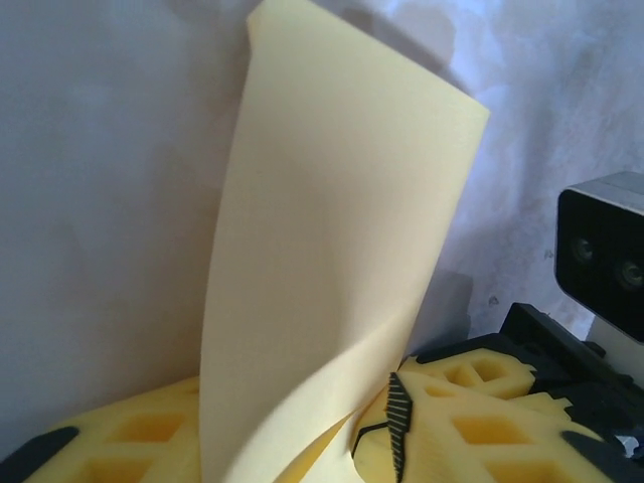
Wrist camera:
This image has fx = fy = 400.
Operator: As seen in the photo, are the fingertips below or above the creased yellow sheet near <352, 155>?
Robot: Below
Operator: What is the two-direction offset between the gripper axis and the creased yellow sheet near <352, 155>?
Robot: Right: 0.7 cm, then up: 5.2 cm
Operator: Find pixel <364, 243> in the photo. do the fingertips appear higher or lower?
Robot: Lower
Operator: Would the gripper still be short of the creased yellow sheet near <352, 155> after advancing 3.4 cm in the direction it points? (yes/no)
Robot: No
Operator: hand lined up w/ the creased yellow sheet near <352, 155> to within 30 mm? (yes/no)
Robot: No
